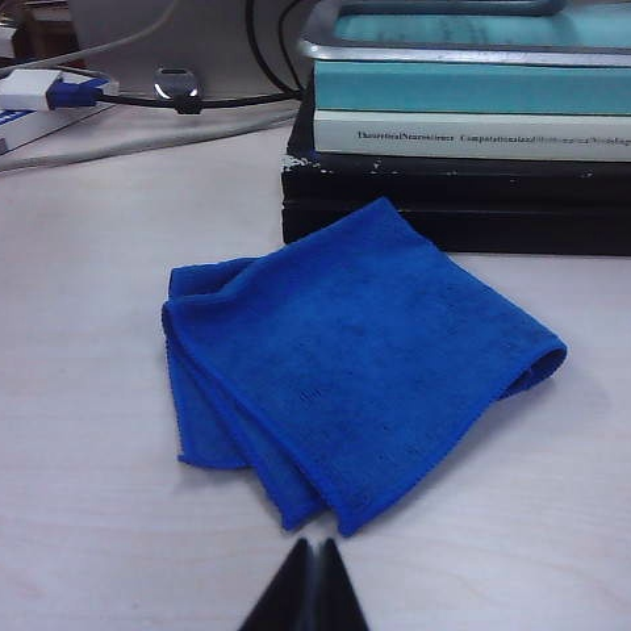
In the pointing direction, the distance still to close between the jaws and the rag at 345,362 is 6in.
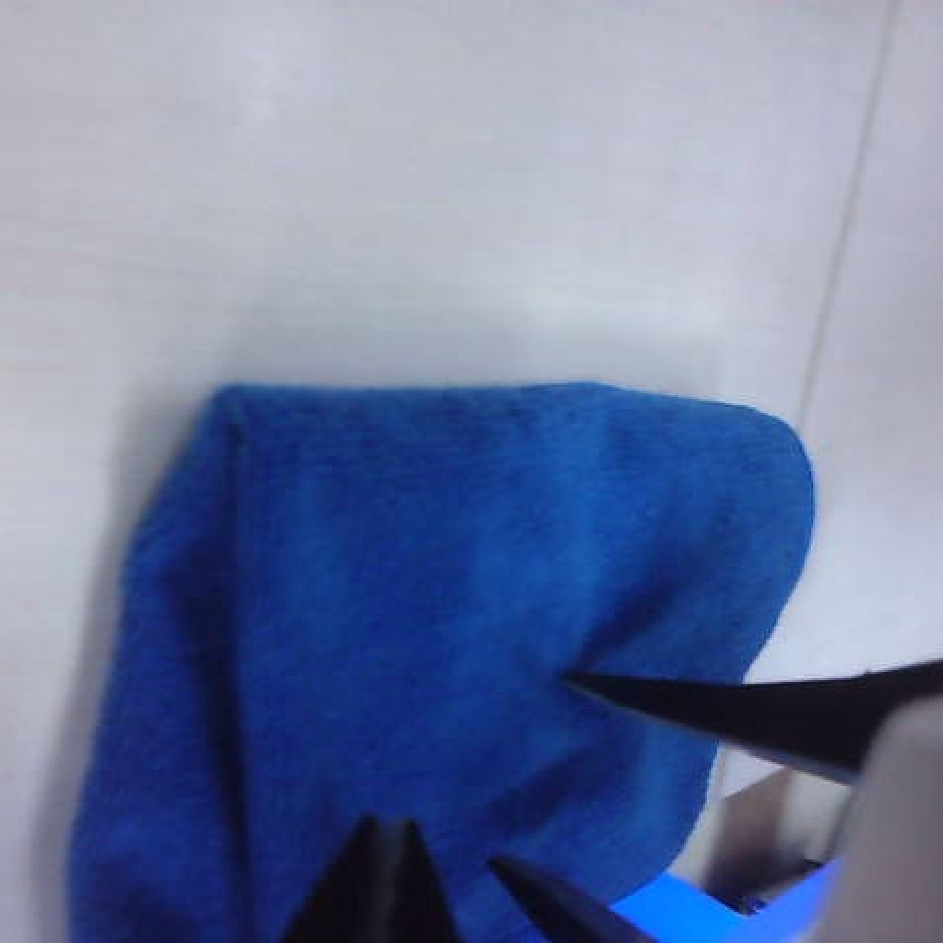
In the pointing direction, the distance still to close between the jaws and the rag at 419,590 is 3in.
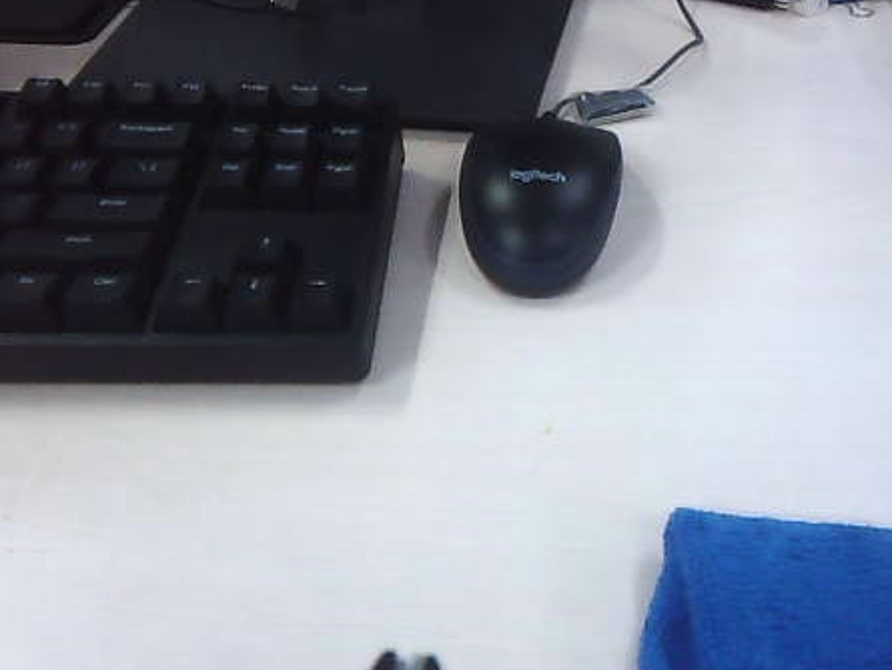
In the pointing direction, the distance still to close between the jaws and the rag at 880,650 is 3in.
